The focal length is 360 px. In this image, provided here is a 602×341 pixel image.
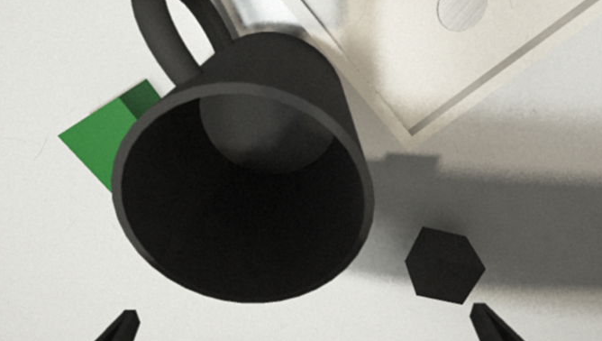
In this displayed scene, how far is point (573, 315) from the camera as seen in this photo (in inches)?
10.75

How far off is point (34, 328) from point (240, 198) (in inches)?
9.18

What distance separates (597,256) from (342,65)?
0.22 metres

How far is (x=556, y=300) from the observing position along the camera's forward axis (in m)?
0.27

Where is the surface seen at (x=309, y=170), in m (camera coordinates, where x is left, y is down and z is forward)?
(-0.005, 0.000, 0.205)

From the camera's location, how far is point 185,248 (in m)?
0.14

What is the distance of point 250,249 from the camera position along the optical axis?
156mm

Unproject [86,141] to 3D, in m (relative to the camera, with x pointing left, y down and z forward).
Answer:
(0.103, -0.014, 0.175)

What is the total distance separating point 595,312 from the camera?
0.27 metres

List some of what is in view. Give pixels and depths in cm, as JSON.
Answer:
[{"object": "coin", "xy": [461, 4], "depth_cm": 16.9}, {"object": "mug", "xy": [239, 158], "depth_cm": 21.0}, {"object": "tray", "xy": [407, 36], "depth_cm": 17.8}, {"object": "cube", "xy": [443, 266], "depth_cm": 21.2}]

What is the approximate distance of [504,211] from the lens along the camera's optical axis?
230 mm

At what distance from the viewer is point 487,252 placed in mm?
246

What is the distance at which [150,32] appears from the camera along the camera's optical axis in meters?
0.10

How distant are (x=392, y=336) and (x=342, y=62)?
0.22 m

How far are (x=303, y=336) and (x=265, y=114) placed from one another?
0.610 feet
